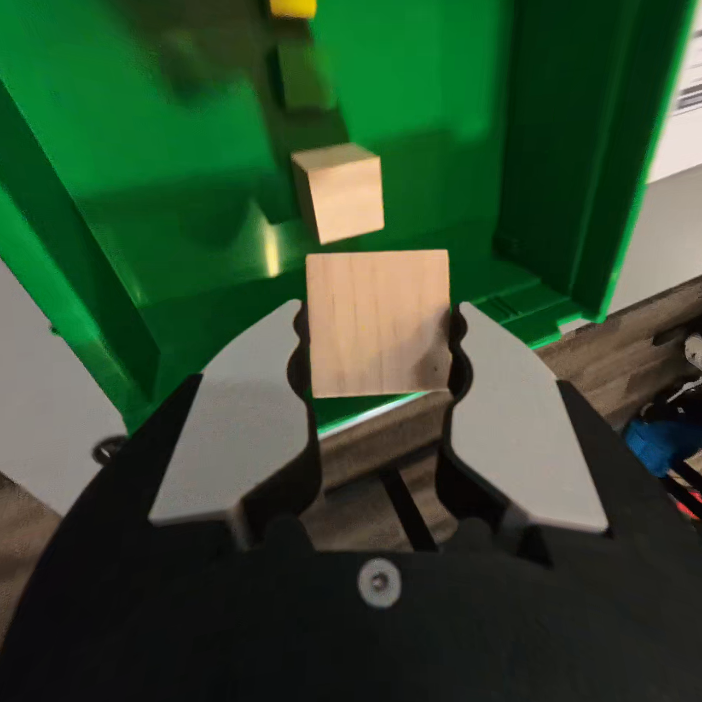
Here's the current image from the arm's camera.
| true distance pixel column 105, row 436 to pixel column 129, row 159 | 19.1 centimetres. |
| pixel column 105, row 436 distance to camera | 28.4 centimetres. |
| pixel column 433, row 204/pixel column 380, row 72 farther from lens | Pixel column 433, row 204. |
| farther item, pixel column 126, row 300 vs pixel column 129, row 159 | Pixel column 126, row 300. |
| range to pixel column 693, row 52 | 24.6 centimetres. |
